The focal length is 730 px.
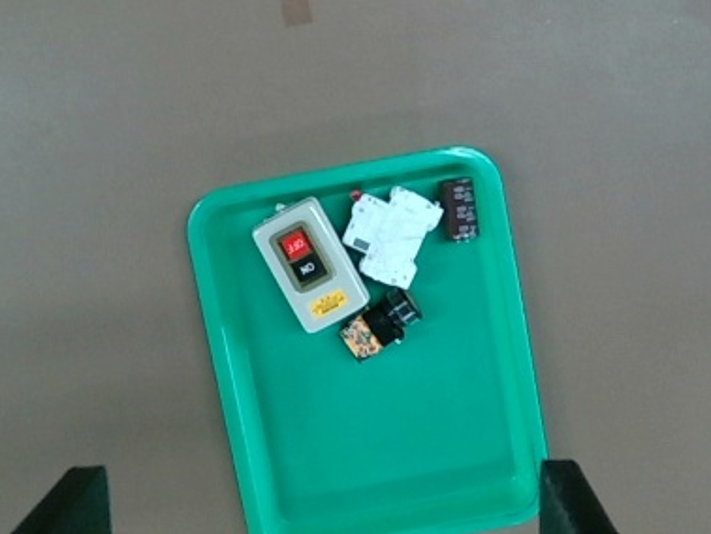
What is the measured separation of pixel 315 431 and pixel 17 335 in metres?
0.273

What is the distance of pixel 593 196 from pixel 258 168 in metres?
0.292

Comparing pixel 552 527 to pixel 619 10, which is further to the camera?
pixel 619 10

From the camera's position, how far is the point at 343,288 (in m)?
0.591

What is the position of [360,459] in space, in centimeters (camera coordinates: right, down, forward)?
(0.5, 17.0, 66.5)

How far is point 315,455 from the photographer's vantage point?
0.664 metres

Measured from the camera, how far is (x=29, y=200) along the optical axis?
2.063 feet

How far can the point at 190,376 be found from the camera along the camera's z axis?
0.655 meters

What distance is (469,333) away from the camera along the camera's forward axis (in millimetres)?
645

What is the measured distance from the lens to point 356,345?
0.619m

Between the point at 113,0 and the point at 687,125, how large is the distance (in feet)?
1.652

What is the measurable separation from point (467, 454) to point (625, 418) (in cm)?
14.6

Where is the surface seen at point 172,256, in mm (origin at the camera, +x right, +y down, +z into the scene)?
(-158, -10, 637)

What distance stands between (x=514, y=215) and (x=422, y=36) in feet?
0.569

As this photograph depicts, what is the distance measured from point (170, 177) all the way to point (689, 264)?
0.461m

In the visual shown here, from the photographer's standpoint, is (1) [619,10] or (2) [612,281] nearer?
(1) [619,10]

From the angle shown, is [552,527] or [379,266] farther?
[379,266]

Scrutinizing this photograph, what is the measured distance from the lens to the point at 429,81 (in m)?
0.612

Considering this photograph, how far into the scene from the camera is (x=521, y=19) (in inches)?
23.72

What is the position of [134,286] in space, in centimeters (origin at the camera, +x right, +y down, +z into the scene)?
(-19.2, 1.6, 64.1)

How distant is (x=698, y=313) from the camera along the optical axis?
25.40 inches

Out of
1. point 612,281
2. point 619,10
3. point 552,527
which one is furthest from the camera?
point 612,281

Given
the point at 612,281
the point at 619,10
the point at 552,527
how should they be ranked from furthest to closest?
the point at 612,281, the point at 619,10, the point at 552,527
